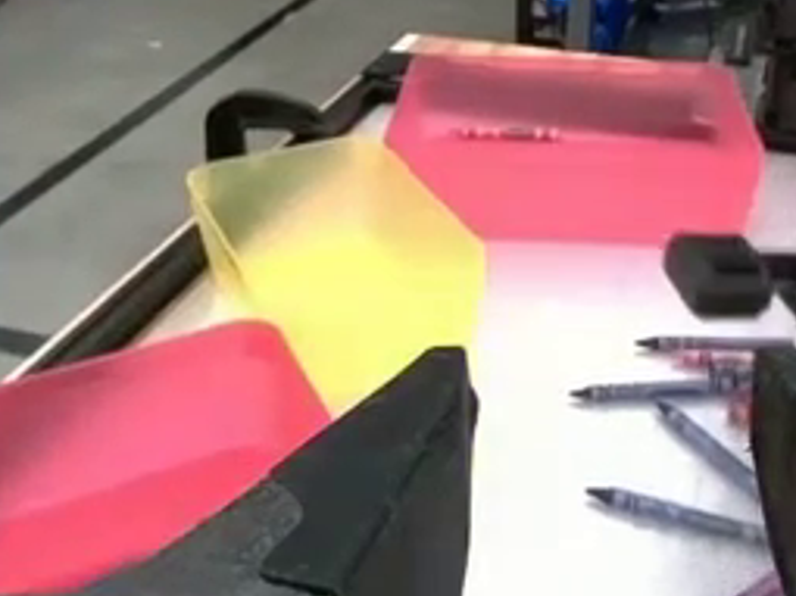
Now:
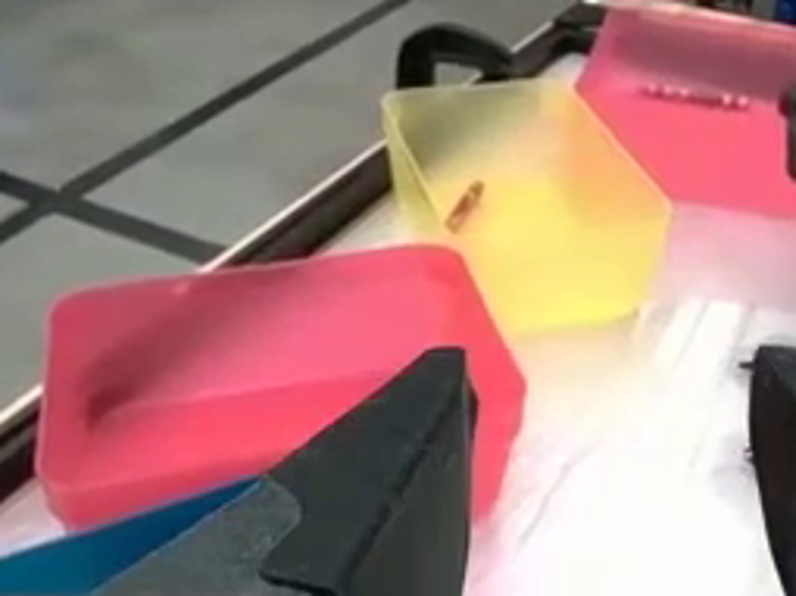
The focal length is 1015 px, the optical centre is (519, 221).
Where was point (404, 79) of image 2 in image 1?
[213, 151]
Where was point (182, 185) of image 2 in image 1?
[6, 278]
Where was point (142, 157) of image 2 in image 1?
out of view
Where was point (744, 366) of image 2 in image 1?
[577, 396]
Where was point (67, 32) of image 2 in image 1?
out of view
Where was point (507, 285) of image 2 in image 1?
[332, 350]
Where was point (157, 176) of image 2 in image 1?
out of view
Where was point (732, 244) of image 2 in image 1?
[556, 276]
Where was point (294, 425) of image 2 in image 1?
[122, 529]
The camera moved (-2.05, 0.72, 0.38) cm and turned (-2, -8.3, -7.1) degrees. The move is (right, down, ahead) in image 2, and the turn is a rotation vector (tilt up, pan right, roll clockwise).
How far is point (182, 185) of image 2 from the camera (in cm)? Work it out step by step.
In image 1: (6, 278)
Lens distortion: small
Without the rotation = (6, 278) rotated by (2, 8.3, 7.1) degrees = (178, 189)
Disparity in x = 178 - 182 = -4 px, too small to triangulate
Depth by eye ~ 215.5 cm
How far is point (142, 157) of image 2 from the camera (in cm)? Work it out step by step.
In image 1: out of view, so can't triangulate
Depth by eye ~ 224.9 cm
